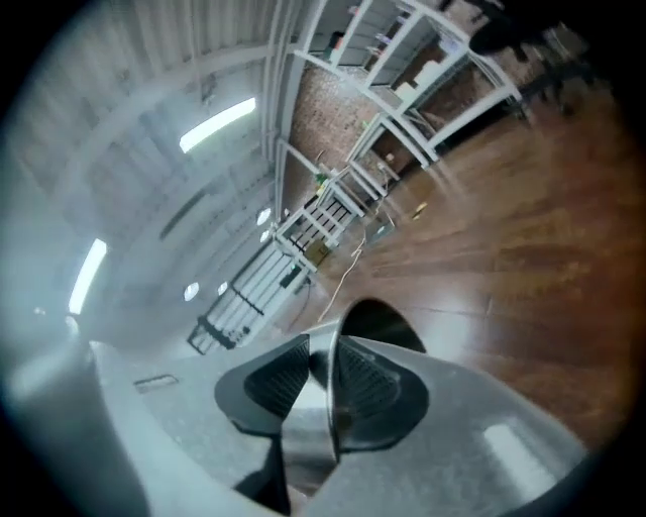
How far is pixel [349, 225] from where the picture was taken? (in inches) Approximately 110.6 in.
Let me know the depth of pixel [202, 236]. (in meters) Approximately 3.533 m.
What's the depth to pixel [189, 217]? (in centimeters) Approximately 241.6 cm.
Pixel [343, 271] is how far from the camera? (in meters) Approximately 1.066 m.
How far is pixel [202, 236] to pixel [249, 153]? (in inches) Approximately 100.8 in.
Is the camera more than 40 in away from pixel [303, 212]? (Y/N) Y.
